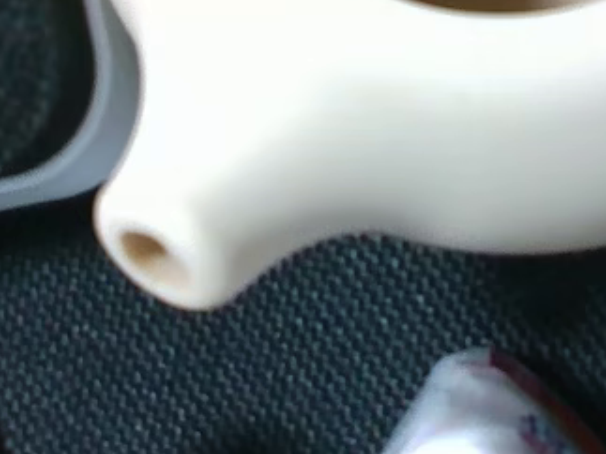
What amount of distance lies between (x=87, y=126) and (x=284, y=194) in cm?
4.5

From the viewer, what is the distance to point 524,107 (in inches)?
3.54

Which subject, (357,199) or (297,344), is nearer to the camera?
(357,199)

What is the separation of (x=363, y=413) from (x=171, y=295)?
0.06 m

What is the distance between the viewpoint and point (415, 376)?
0.491ft

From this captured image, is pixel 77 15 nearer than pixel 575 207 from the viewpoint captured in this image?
No

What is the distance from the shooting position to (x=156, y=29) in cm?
9.7

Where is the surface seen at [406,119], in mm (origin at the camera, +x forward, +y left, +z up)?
(91, -8, 9)

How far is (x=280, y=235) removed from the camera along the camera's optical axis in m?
0.10

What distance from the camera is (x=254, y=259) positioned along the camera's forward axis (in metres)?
0.10

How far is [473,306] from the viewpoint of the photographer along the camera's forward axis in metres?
0.15

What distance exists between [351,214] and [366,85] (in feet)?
0.04

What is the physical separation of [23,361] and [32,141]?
4.2 centimetres

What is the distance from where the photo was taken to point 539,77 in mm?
89

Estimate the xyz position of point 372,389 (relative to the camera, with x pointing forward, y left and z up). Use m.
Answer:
(0.150, -0.009, -0.022)

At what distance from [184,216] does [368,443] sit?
0.07 meters

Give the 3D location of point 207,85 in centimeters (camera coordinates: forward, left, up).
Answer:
(9.5, 0.8, 1.2)

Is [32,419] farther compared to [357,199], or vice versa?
[32,419]

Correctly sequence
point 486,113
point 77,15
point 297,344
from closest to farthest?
point 486,113 < point 77,15 < point 297,344

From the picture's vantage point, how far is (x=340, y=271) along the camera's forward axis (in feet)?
0.49

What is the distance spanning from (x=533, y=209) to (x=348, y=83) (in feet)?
0.07

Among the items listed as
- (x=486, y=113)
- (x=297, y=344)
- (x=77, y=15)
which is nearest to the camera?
(x=486, y=113)

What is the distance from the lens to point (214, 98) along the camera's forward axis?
95 mm
